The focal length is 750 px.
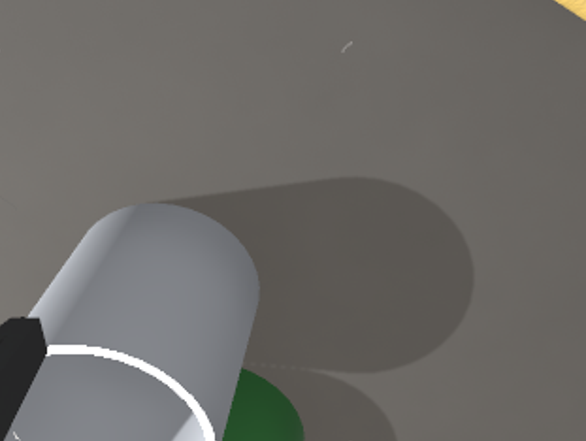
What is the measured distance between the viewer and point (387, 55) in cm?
26.9

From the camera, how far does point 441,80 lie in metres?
0.27

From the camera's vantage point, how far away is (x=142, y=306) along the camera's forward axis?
0.25 meters

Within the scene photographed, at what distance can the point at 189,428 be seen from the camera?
299mm

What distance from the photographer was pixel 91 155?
30.4 centimetres

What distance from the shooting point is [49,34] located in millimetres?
281

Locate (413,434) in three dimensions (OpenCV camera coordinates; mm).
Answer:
(58, 102, 358)

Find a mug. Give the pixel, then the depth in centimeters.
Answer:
[115, 413], 31.2 centimeters

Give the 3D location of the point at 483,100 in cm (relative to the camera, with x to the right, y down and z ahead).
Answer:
(7.1, -4.4, 27.3)

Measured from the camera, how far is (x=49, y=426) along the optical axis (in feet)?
0.95

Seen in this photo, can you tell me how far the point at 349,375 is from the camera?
1.131 feet
